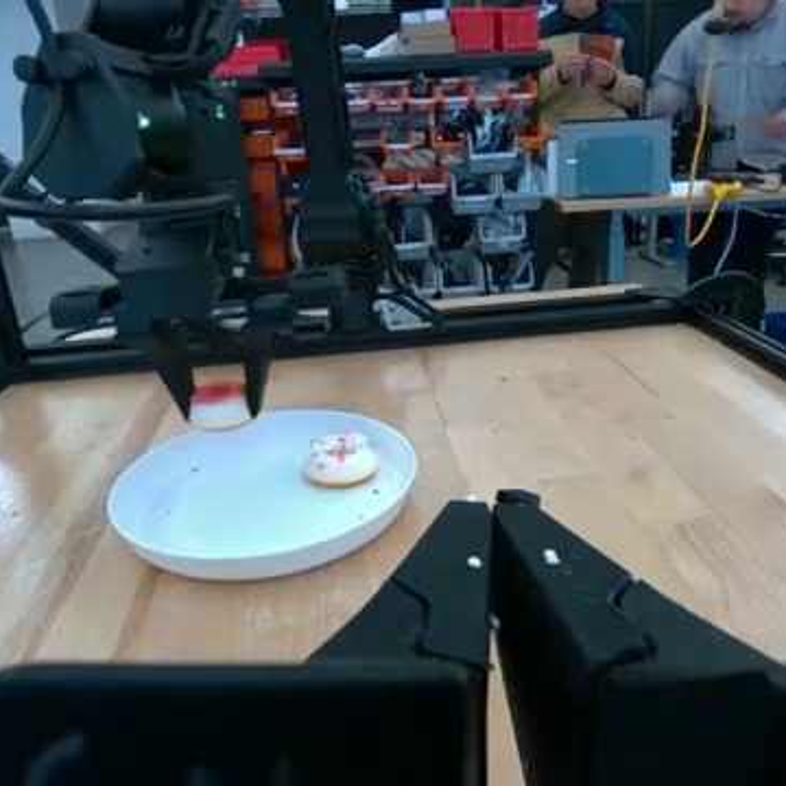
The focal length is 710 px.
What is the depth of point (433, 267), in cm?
237.1
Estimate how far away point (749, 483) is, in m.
0.455
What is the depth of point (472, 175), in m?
2.283
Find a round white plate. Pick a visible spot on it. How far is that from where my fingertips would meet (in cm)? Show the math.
Where the fingertips would meet: at (487, 515), depth ≈ 10.9 cm
Round white plate: at (223, 514), depth ≈ 45.2 cm
Ahead = object depth − fingertip depth = 45.2 − 10.9 = 34.3 cm
Right of the fingertips ≈ -13.5 cm
Down from the fingertips ≈ 5.8 cm
Total distance = √(ahead² + right² + down²) = √(34.3² + (-13.5)² + 5.8²) = 37.3 cm
